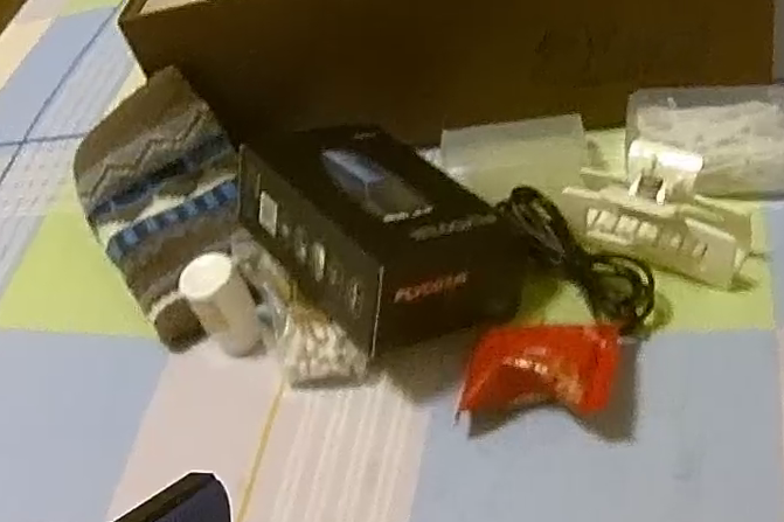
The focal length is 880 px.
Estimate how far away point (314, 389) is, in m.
0.389
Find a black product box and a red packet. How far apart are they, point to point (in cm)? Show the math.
Black product box: pixel (374, 232), depth ≈ 35.2 cm
Red packet: pixel (541, 370), depth ≈ 34.1 cm
Offset in the image plane ≈ 8.6 cm
Depth offset = 35.2 - 34.1 = 1.1 cm
Straight-line distance = √(offset in the image plane² + depth offset²) = √(8.6² + 1.1²) = 8.7 cm
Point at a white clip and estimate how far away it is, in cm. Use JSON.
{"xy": [660, 213], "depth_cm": 37.9}
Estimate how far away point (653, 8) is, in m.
0.409
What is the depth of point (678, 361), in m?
0.367
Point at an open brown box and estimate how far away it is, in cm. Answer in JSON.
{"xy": [470, 27], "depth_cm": 42.1}
